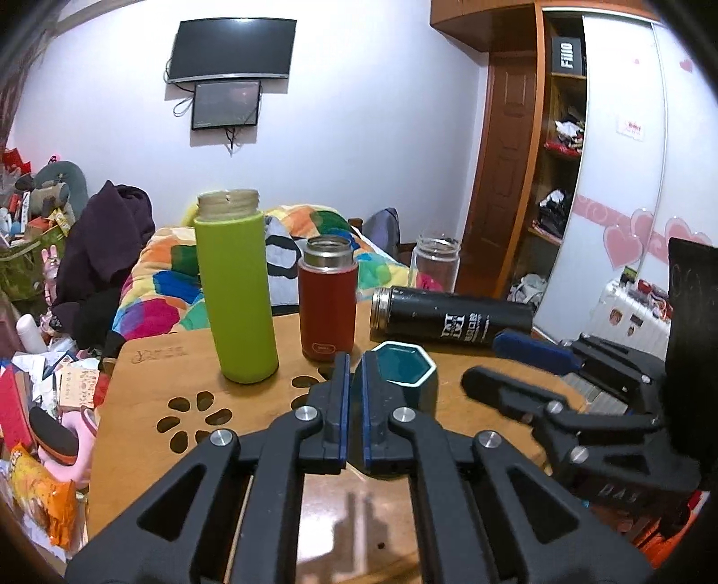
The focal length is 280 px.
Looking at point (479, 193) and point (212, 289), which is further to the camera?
point (479, 193)

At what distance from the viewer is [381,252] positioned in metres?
1.15

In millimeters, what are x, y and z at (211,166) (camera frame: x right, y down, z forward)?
(-899, -748, 1373)

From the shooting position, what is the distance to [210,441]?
2.45 inches

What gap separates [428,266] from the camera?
357 mm

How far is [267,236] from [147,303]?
32.8 centimetres

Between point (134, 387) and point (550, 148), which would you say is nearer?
point (134, 387)

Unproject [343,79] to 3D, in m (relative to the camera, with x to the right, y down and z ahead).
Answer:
(-0.109, -1.399, 1.440)

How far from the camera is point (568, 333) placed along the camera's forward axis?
1.17 metres

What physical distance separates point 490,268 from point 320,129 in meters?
1.84

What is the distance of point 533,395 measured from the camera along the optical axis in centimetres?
9.9

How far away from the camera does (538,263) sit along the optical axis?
1569mm

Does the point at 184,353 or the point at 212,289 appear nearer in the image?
the point at 212,289

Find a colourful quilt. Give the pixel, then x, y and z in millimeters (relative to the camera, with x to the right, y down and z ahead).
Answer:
(166,283), at (-488, -17, 574)

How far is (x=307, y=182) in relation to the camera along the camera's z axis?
1.71m

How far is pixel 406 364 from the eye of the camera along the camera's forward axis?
7.17 inches

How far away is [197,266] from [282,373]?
0.58 metres

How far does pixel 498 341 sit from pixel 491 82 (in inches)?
107.72
